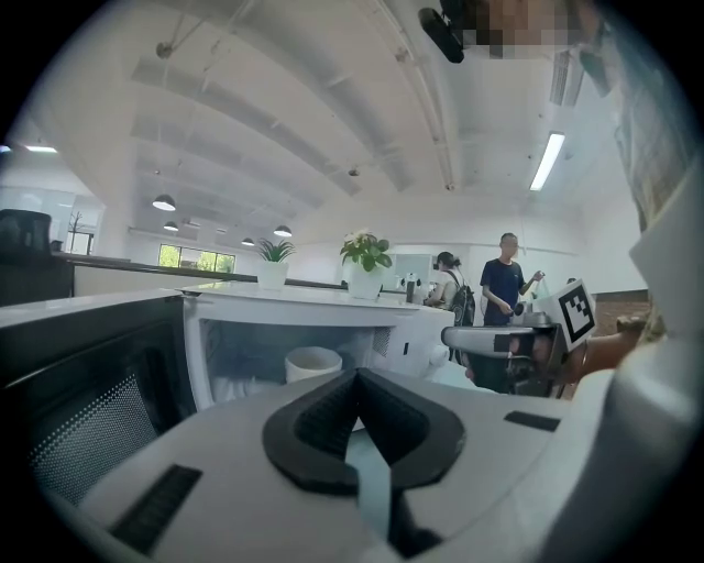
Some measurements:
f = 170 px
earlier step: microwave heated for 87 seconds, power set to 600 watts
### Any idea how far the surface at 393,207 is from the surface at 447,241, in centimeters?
153 cm.

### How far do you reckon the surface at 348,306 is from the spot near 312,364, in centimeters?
16 cm.

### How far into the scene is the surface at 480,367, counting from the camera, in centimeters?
16 cm.

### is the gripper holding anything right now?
no, there's no object clearly held between its black jaws.

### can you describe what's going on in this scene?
a gripper with black jaws is in front of an open white microwave-like appliance that has a white, round container inside and two potted plants on top. a couple of people are standing in the background of a bright room with a white ceiling and hanging lamps. another gripper with a black and white square marker is off to the right.

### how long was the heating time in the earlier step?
87 seconds

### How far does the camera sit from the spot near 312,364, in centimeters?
30 cm.

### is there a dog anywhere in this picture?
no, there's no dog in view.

